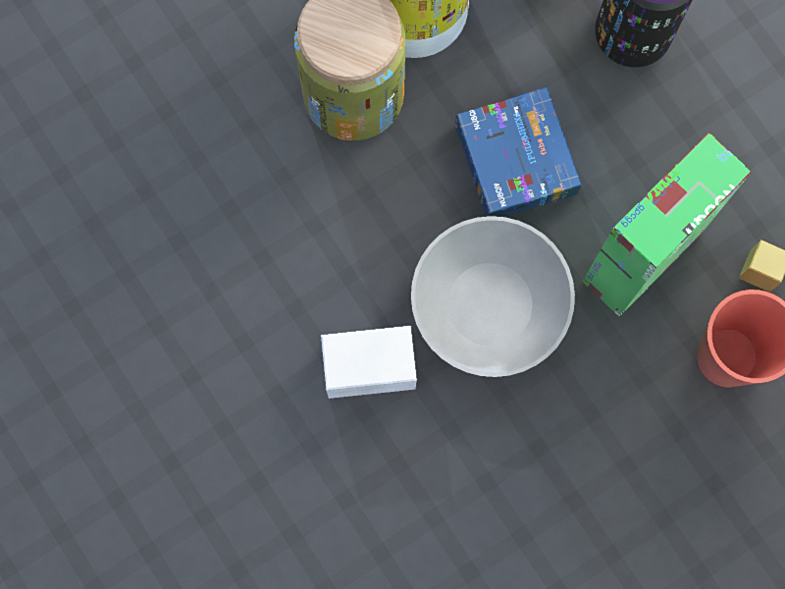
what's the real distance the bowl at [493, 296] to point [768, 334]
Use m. ~0.21 metres
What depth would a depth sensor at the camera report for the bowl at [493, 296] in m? ~1.21 metres
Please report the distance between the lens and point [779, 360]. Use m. ~1.15 metres
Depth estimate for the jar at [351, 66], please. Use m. ~1.11 metres
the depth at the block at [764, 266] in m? ~1.19 metres
